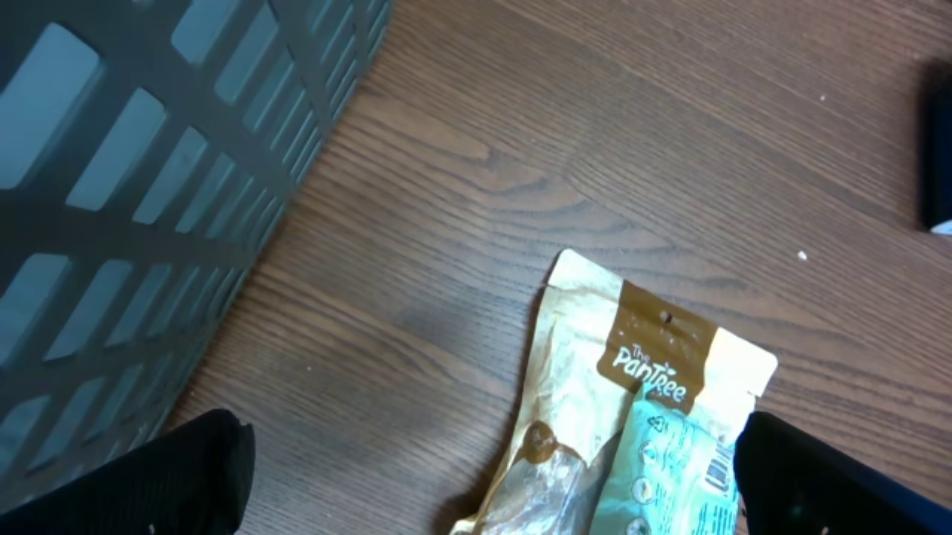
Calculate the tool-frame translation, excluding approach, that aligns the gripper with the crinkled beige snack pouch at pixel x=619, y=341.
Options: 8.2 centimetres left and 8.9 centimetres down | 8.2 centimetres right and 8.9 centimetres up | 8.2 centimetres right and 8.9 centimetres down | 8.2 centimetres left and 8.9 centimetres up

8.2 centimetres right and 8.9 centimetres down

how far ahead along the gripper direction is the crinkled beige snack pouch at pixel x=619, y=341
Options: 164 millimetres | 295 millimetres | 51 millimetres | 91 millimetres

164 millimetres

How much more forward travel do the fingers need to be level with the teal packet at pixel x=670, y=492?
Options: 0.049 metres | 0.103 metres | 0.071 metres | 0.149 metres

0.103 metres

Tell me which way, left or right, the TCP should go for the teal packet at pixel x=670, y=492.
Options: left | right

right

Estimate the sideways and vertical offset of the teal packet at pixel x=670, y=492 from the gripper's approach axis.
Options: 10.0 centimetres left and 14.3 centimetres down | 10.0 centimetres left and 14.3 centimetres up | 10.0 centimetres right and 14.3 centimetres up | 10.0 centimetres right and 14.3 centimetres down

10.0 centimetres right and 14.3 centimetres down

